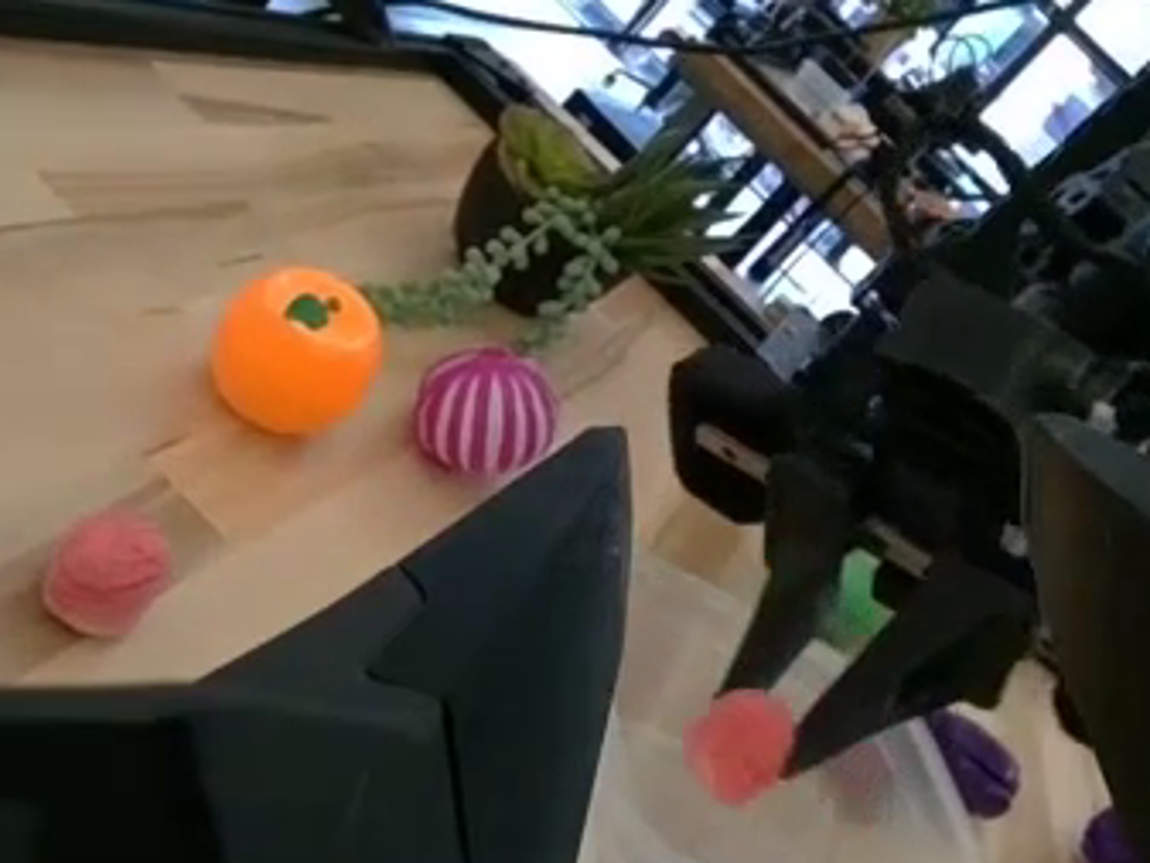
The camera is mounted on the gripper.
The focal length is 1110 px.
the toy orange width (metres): 0.050
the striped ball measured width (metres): 0.052
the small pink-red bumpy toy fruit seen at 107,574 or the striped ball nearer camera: small pink-red bumpy toy fruit
